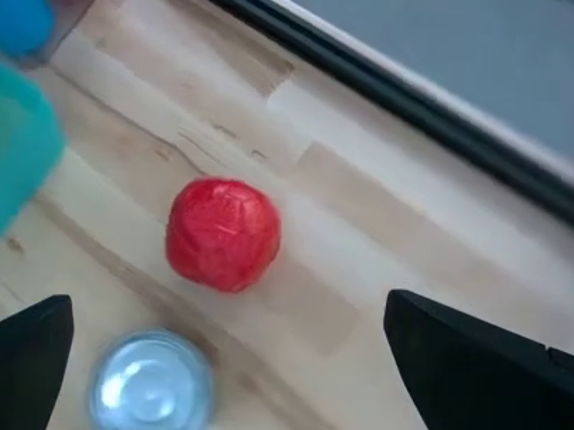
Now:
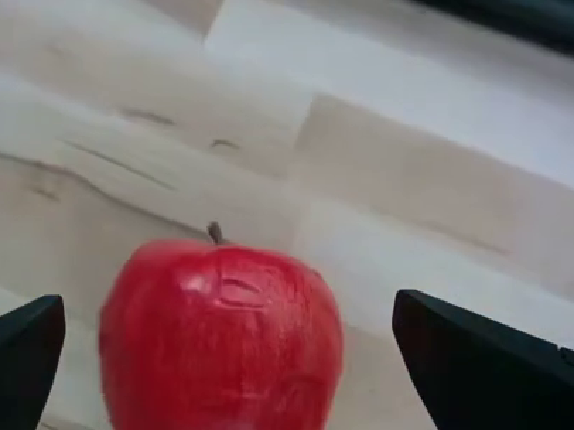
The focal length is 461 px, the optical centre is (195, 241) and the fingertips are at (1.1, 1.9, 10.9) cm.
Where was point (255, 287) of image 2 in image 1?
[244, 196]
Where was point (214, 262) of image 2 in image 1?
[229, 184]
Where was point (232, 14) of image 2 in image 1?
[284, 92]
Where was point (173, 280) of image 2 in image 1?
[210, 185]
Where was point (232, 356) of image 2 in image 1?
[225, 213]
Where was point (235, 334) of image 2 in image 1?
[229, 207]
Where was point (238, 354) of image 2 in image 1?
[228, 214]
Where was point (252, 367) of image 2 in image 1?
[233, 220]
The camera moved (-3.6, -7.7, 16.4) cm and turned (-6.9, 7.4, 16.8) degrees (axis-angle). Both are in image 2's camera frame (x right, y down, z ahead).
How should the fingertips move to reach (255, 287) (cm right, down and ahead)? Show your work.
Same point in image 1: (244, 196)
Lens distortion: small
With the camera's turn undone = (244, 196) rotated by (6.9, -7.4, -16.8) degrees = (162, 136)
Disparity in y = 136 - 287 = -151 px
Pixels from centre = 136 - 241 = -105 px
Depth = (focal length · move down - pixels from centre · move ahead) / disparity = (461 · (-7.7) - (-105) · 16.4) / (-151) = (-3549.7 - (-1722)) / (-151) = -1827.7 / (-151) = 12.1 cm
Right of the camera = (x - centre x) · depth / focal length = (255 - 195) · 12.1 / 461 = 1.6 cm
Down from the camera = (y - centre y) · depth / focal length = (287 - 241) · 12.1 / 461 = 1.2 cm
From the fingertips = (right, down, depth) - fingertips = (1.6, 1.2, 12.1) - (1.1, 1.9, 10.9) = (0.5, -0.7, 1.2) cm
Between the fingers? maybe
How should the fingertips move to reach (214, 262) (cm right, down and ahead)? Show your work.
Same point in image 1: (229, 184)
Lens distortion: small
With the camera's turn undone = (229, 184) rotated by (6.9, -7.4, -16.8) degrees = (144, 128)
Disparity in y = 128 - 262 = -134 px
Pixels from centre = 128 - 241 = -113 px
Depth = (focal length · move down - pixels from centre · move ahead) / disparity = (461 · (-7.7) - (-113) · 16.4) / (-134) = (-3549.7 - (-1853.2)) / (-134) = -1696.5 / (-134) = 12.7 cm
Right of the camera = (x - centre x) · depth / focal length = (214 - 195) · 12.7 / 461 = 0.5 cm
Down from the camera = (y - centre y) · depth / focal length = (262 - 241) · 12.7 / 461 = 0.6 cm
From the fingertips = (right, down, depth) - fingertips = (0.5, 0.6, 12.7) - (1.1, 1.9, 10.9) = (-0.6, -1.3, 1.8) cm
Between the fingers? no
